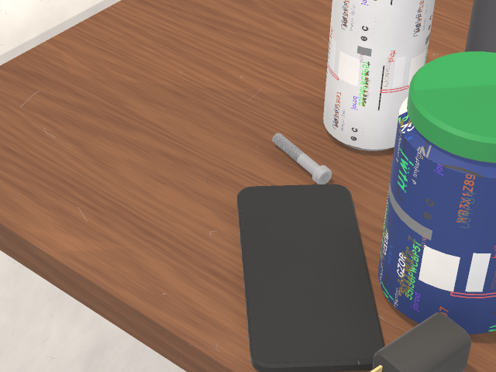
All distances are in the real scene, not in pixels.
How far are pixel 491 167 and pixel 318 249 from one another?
148 millimetres

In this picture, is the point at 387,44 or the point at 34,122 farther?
the point at 34,122

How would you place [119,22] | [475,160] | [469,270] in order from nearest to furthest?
[475,160] < [469,270] < [119,22]

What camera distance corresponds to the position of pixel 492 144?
1.610 feet

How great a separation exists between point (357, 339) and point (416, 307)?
0.125 ft

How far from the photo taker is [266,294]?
58.8 centimetres

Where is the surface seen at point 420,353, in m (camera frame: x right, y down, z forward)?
(0.088, 0.085, 0.524)

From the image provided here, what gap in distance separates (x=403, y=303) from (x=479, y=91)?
13.0cm

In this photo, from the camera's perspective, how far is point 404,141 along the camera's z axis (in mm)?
525

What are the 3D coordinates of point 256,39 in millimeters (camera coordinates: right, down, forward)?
(6, -116, 817)

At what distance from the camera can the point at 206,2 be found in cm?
86.2

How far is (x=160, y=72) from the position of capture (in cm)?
77.8

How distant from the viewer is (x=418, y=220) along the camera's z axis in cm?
53.6

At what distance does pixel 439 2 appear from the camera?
86.8 cm

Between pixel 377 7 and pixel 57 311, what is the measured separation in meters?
0.540

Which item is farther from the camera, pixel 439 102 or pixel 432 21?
pixel 432 21

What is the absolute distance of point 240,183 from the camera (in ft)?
2.223
